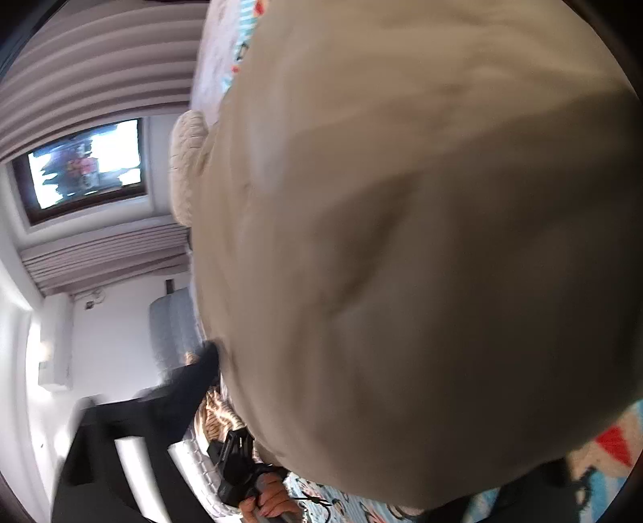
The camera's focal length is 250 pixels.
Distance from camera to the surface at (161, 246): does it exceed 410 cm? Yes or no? no
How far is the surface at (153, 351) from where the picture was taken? Around 146 cm.
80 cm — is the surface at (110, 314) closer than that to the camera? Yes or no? no
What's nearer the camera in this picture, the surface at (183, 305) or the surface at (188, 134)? The surface at (188, 134) is the nearer one.
